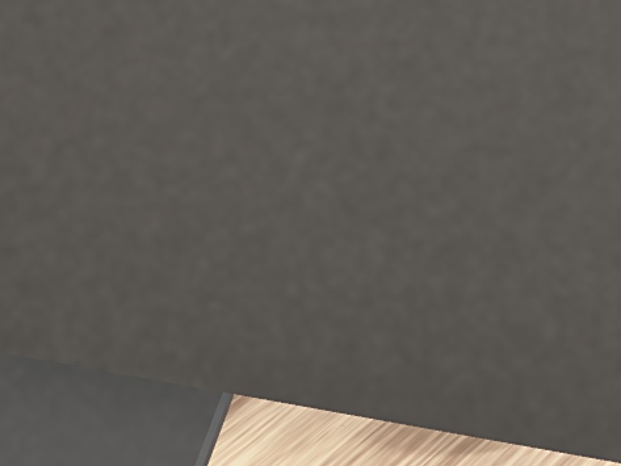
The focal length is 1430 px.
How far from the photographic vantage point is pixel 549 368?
0.380 meters

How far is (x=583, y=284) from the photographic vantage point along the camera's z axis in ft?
1.171

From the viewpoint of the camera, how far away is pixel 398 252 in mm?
365

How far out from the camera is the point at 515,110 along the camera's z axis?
327mm

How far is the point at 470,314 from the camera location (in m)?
0.373

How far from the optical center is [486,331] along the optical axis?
376mm

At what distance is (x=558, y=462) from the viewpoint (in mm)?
498

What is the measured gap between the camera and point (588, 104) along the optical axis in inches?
12.63

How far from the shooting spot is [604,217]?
0.341 m
